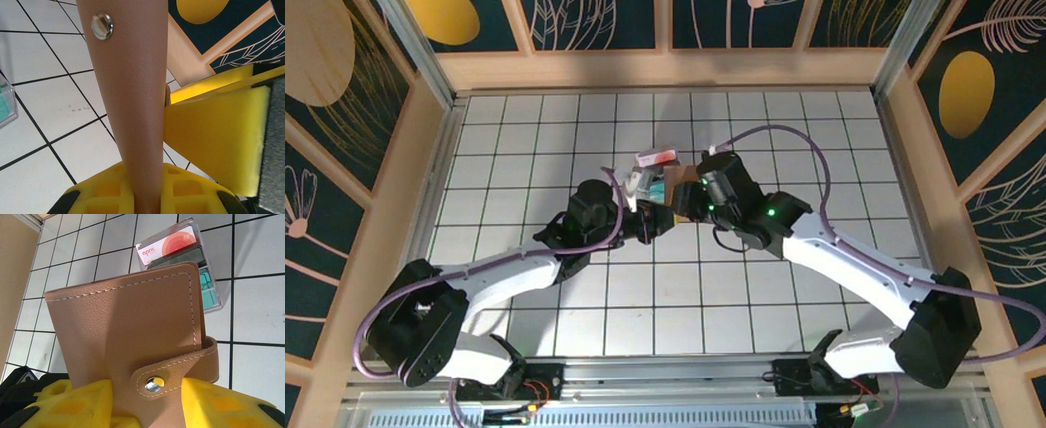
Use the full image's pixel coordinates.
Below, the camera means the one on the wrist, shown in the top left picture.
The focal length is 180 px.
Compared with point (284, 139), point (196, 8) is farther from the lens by fifty-four centimetres.
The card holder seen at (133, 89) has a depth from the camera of five centimetres.
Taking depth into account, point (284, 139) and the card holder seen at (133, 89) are four centimetres apart.
